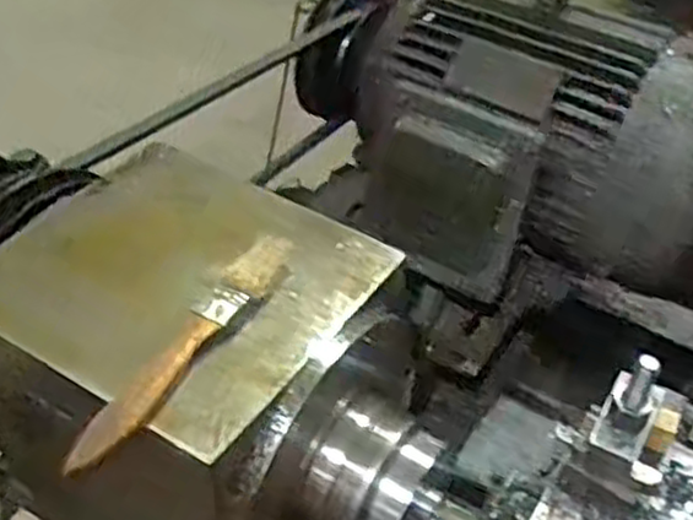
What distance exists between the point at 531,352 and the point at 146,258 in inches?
18.26

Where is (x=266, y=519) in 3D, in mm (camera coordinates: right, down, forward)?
(-47, 153, 517)

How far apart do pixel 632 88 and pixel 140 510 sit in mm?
432

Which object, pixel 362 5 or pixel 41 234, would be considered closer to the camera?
pixel 41 234

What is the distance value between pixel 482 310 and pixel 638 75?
0.212 metres

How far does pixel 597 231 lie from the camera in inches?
24.01

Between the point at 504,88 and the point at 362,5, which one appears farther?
the point at 362,5

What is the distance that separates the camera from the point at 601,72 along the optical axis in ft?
2.041

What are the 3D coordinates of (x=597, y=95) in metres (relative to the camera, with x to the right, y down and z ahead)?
(0.179, -0.117, 0.615)

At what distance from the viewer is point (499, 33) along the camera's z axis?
2.151 ft

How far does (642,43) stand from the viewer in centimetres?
63.8

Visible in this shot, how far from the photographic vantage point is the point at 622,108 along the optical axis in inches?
23.91

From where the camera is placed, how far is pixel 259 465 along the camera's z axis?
37.9 cm

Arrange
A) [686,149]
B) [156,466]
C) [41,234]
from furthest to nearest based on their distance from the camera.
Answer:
[686,149], [156,466], [41,234]

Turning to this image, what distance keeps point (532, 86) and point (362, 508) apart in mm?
352

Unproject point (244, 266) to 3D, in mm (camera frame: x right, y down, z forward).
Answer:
(-49, 3, 420)

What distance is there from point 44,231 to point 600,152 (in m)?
0.371

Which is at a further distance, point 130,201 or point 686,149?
point 686,149

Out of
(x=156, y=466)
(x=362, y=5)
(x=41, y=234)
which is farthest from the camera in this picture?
(x=362, y=5)

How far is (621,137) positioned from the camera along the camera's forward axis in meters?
0.604

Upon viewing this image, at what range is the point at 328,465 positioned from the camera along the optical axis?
409 millimetres

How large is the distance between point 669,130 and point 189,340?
37.5 cm

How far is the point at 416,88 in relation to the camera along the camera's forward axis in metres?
0.630
